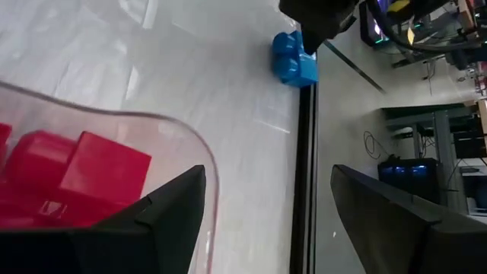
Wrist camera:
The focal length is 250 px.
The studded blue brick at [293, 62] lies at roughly 31.1 centimetres from the camera.
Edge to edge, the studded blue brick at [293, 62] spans 6.0 centimetres.
